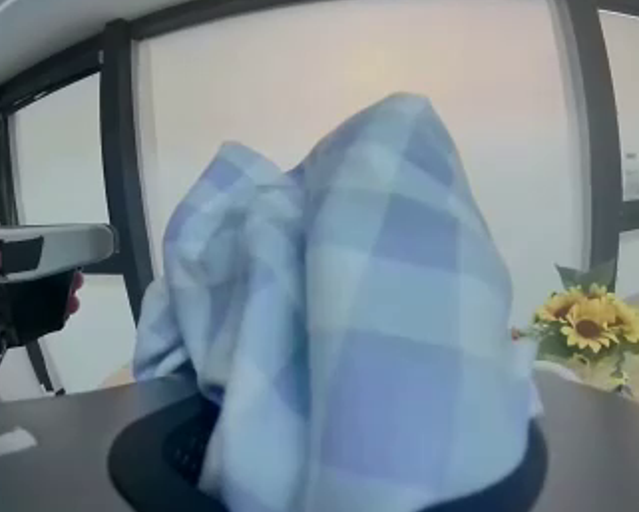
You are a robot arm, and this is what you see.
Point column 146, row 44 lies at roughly 87.5 centimeters from the camera.
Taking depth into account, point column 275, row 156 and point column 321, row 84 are 27.3 centimeters apart.
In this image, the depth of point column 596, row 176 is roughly 74.3 centimeters.
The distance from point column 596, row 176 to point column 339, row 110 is 88.9 centimeters.
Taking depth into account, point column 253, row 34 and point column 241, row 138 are 35.9 centimeters apart.
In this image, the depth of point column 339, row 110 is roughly 85.4 centimeters.
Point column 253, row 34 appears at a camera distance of 82.2 centimeters.
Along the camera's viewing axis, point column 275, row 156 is 92.0 centimeters out.
